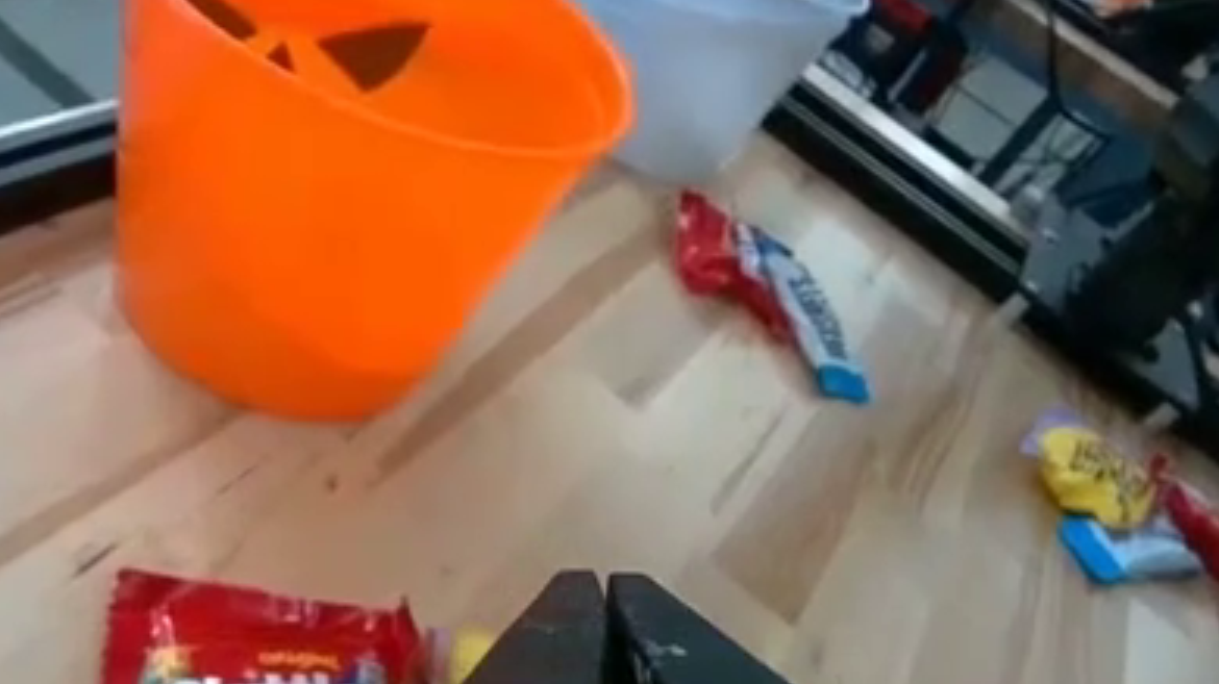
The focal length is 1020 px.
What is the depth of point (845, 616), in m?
0.366
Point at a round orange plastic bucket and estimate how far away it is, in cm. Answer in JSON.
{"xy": [332, 135], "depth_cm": 22.9}
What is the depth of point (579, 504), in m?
0.346
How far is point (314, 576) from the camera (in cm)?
28.1
